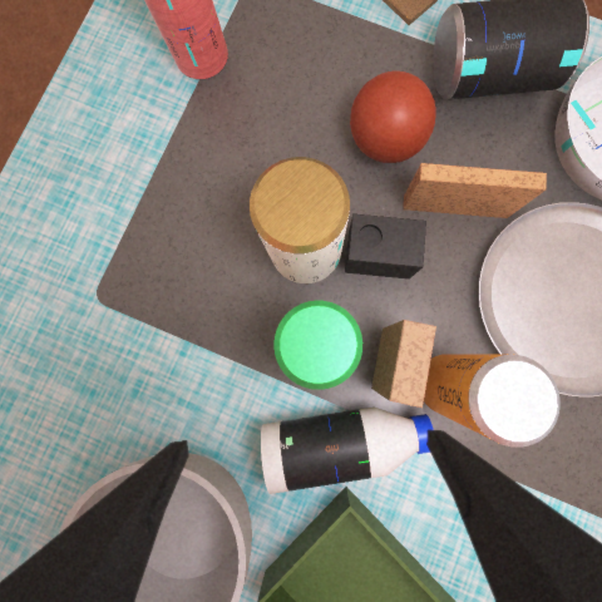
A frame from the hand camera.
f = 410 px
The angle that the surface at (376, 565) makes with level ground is 0 degrees.
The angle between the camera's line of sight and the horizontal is 82 degrees.
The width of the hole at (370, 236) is 20 millimeters.
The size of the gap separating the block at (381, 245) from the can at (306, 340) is 47 millimeters.
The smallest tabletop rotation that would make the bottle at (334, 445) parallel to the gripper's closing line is 7 degrees.
